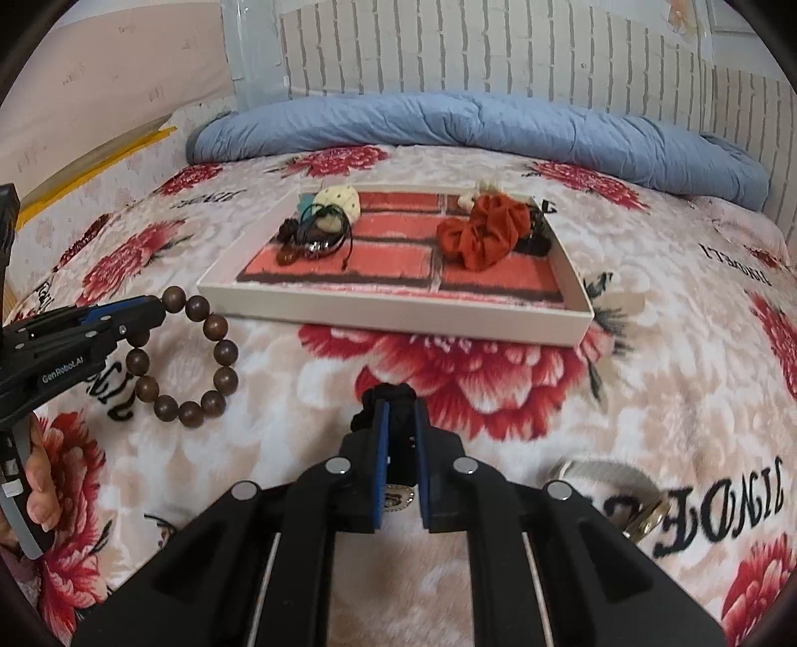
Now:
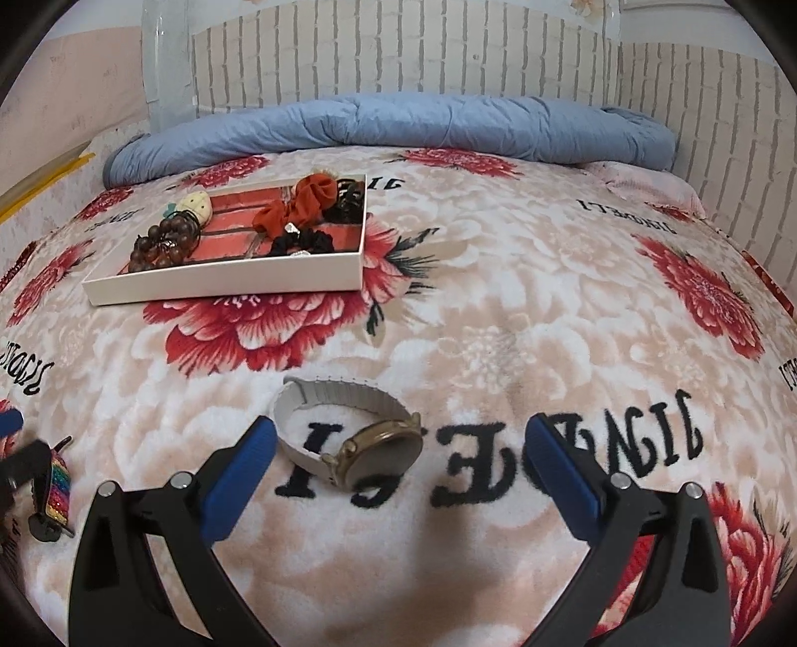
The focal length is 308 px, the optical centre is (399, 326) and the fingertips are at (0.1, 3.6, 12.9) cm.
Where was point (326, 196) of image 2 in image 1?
[522, 224]
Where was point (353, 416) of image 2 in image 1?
[598, 486]
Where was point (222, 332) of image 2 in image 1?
[440, 385]
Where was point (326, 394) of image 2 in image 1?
[585, 470]
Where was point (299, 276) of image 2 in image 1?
[523, 328]
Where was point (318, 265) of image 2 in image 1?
[548, 321]
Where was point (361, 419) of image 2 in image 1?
[605, 490]
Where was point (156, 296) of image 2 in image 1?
[320, 320]
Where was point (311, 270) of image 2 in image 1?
[539, 324]
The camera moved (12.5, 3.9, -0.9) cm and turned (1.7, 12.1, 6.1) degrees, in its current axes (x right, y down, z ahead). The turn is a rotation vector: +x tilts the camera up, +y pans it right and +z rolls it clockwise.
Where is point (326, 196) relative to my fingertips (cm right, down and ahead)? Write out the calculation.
In image 1: (522, 224)
Lens distortion: too large to triangulate
Depth ≈ 29.8 cm
Right of the camera ≈ -7.7 cm
Down from the camera ≈ -13.8 cm
From the fingertips = (right, down, depth) − fingertips = (-7.7, -13.8, 29.8) − (0.1, 3.6, 12.9) = (-7.8, -17.4, 16.9) cm
If I closed now, would that point be between the fingertips? no
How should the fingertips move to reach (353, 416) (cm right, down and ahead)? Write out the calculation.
In image 1: (598, 486)
Lens distortion: too large to triangulate
Depth ≈ 16.5 cm
Right of the camera ≈ -2.5 cm
Down from the camera ≈ 5.0 cm
From the fingertips = (right, down, depth) − fingertips = (-2.5, 5.0, 16.5) − (0.1, 3.6, 12.9) = (-2.6, 1.4, 3.6) cm
If I closed now, would that point be between the fingertips? no
